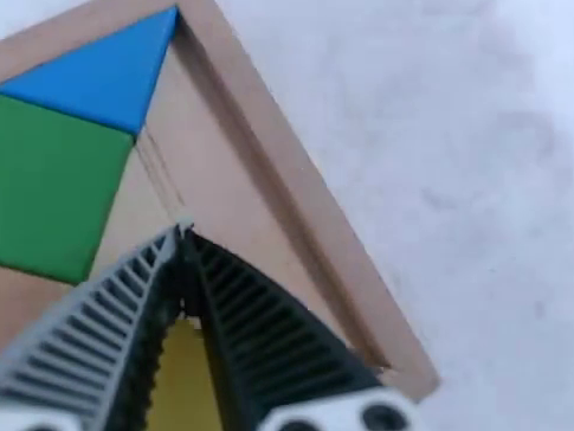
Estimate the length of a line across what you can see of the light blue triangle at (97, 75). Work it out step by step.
Physical size ≈ 2.4 cm
Edges: (84, 45), (121, 128)
Size in pixels = sqrt((121 - 84)^2 + (128 - 45)^2) = 91 px
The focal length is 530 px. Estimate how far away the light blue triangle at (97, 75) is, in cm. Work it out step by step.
Depth = focal length * physical size / size in pixels = 530 * 2.4 / 91 = 14.0 cm
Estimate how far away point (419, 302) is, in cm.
13.5
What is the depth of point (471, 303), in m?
0.136
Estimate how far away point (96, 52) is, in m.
0.137
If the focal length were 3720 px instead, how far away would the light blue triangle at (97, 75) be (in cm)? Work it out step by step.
Depth = focal length * physical size / size in pixels = 3720 * 2.4 / 91 = 98.1 cm
